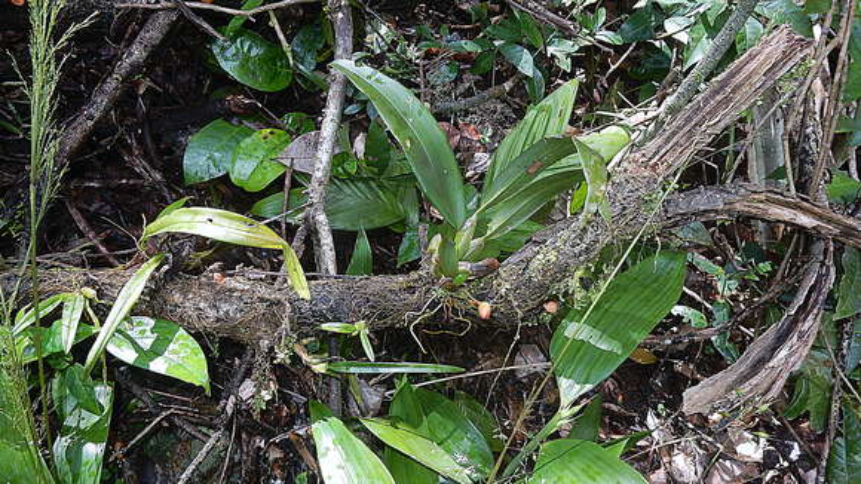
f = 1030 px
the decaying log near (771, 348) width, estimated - 5 cm
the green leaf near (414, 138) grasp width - 4 cm
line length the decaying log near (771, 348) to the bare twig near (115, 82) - 85 cm
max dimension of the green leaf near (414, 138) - 21 cm
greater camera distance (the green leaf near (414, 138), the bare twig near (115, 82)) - the bare twig
